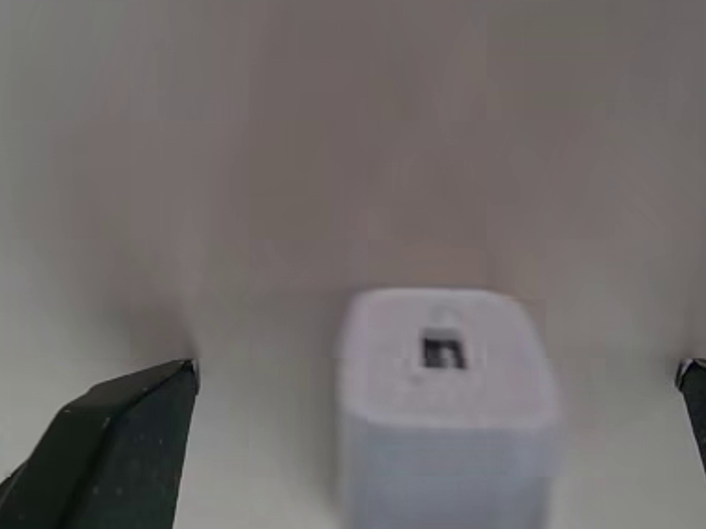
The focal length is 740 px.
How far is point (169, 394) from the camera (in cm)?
8.8
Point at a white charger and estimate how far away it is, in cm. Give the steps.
Pixel: (444, 496)
Endpoints: (340, 523), (545, 523)
Span in pixels = 545 - 340 = 205 px
Real span ≈ 2.3 cm
Distance from the camera = focal length × real span / span in pixels = 740 × 2.3 / 205 = 8.3 cm
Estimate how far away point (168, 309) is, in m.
0.102
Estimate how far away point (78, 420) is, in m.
0.074
